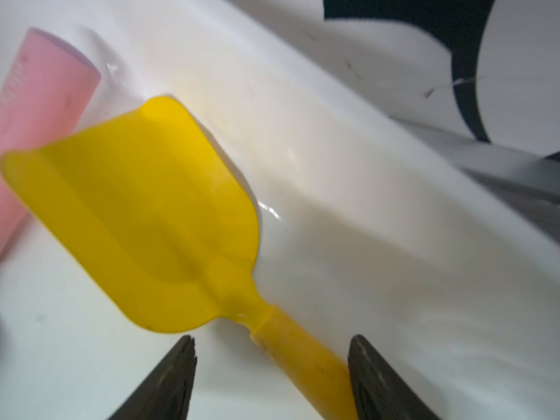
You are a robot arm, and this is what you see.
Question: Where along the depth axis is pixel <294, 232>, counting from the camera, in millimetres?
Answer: About 115 mm

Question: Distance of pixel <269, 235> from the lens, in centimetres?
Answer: About 11.2 cm

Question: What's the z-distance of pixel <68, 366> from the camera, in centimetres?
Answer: About 10.3 cm

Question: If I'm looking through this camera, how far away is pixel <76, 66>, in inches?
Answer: About 3.9 in

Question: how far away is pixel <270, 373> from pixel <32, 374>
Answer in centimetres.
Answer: About 10.6 cm

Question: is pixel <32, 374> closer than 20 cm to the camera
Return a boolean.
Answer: True

